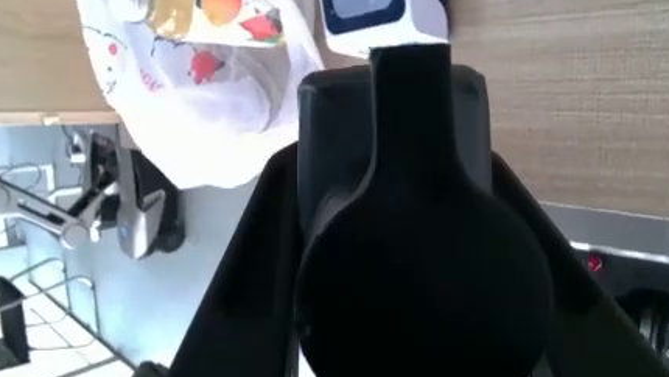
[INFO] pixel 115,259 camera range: 278.0 cm
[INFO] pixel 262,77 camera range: 58.3 cm
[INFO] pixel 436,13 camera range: 39.2 cm
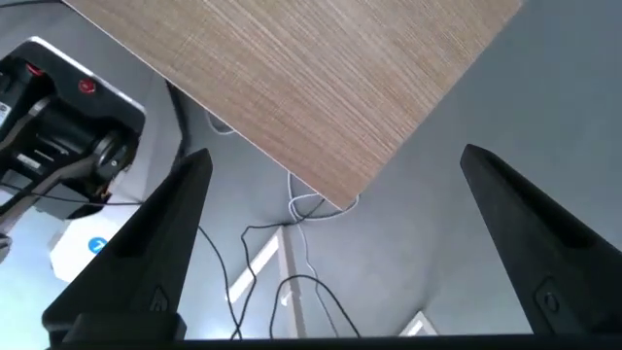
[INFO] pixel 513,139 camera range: 112.7 cm
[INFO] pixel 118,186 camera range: 77.6 cm
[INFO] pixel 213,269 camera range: 116.0 cm
